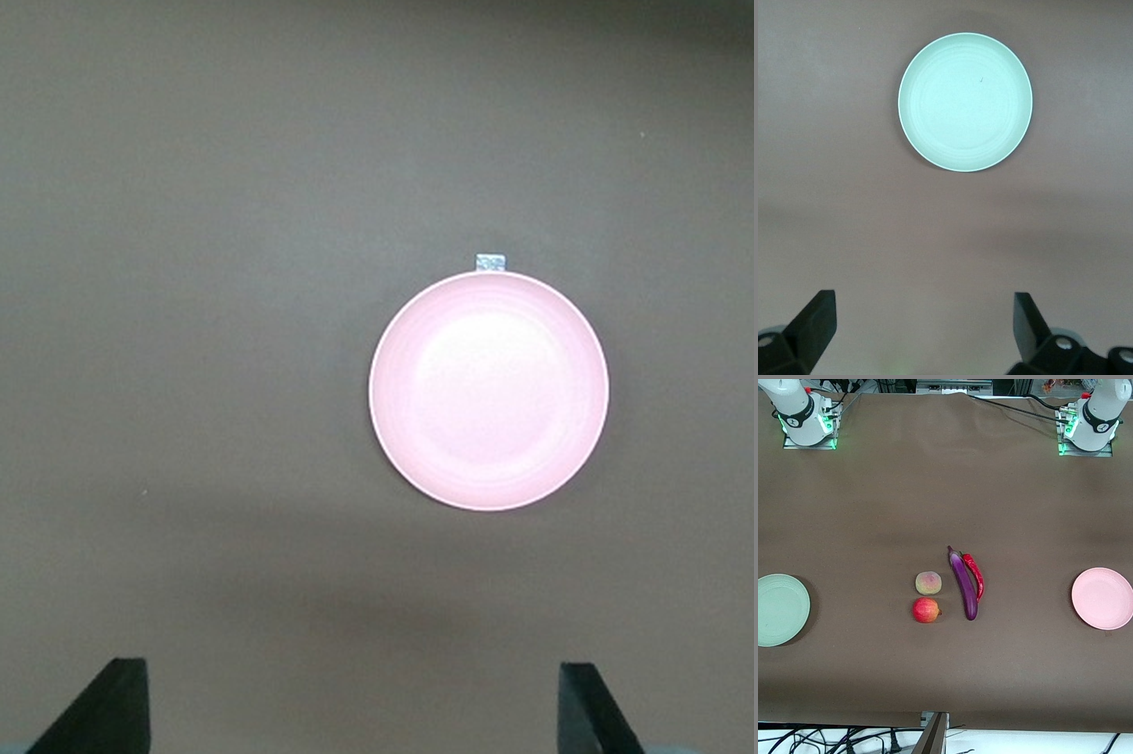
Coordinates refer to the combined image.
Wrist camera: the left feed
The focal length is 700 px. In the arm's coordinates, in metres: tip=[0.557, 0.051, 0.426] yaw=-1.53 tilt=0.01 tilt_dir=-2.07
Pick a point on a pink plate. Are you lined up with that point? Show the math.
Pink plate: pixel (490, 392)
Spot straight below the gripper: (382, 441)
Error right in the image ≈ 0.092 m
Error up in the image ≈ 0.037 m
Image right, in the arm's axes = (cos(yaw), sin(yaw)) = (cos(-1.53), sin(-1.53)) = (0.041, -0.999)
Image up, in the arm's axes = (-sin(yaw), cos(yaw)) = (0.999, 0.041)
Move = error right × image right + error up × image up = 0.092 × (0.041, -0.999) + 0.037 × (0.999, 0.041) = (0.041, -0.090) m
Goal = tip + move = (0.557, 0.051) + (0.041, -0.090) = (0.598, -0.039) m
Distance to move = √(0.041² + (-0.090)²) = 0.099 m
Lined up (within 0.02 m)? 0.099 ≥ 0.02, so no
